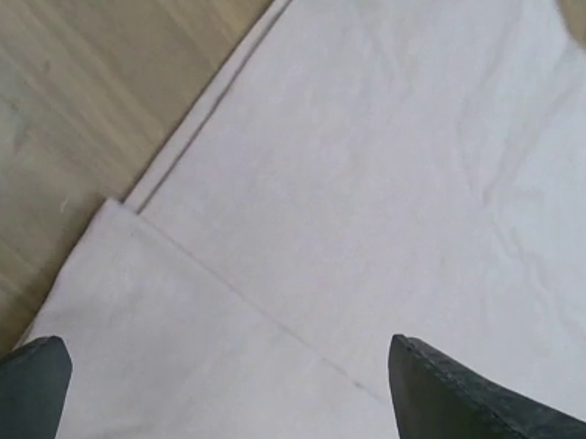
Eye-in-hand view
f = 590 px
Need the left-right offset of the cloth @ (403, 161) wrt the fingertips.
Just about 8.3 cm to the right.
